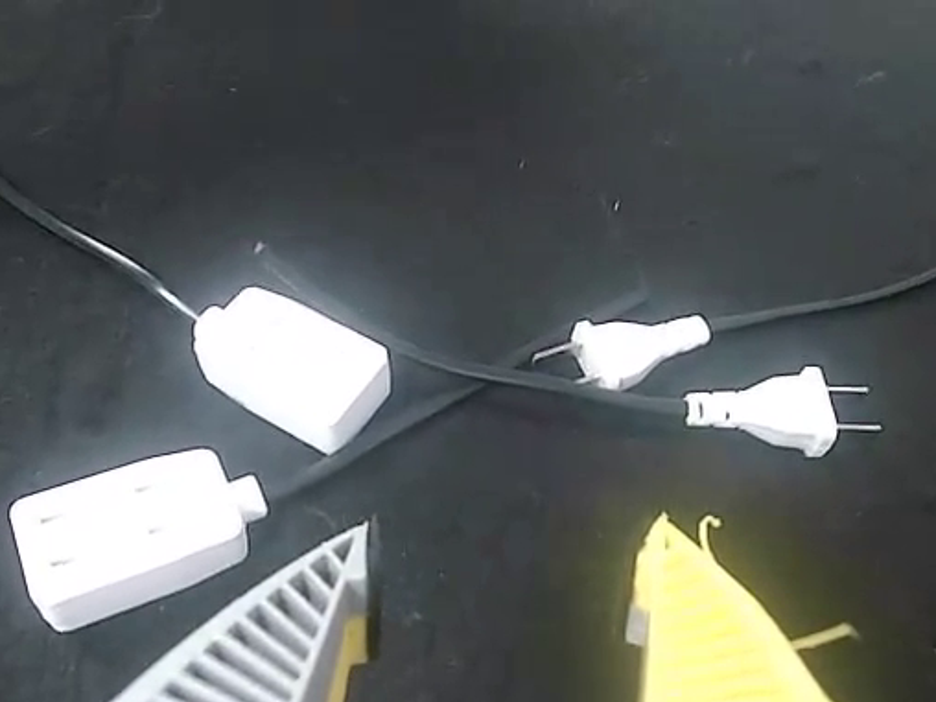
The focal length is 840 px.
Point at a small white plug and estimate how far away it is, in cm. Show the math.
Position in the image: (783, 409)
Opposite edges: (772, 378), (788, 447)
Apparent size = √((788 − 772)² + (447 − 378)²) = 71 px
Physical size ≈ 1.9 cm
Depth = focal length × physical size ÷ apparent size = 840 × 1.9 ÷ 71 = 22.5 cm
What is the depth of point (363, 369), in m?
0.219
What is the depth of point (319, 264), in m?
0.261
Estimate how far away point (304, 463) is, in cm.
22.3
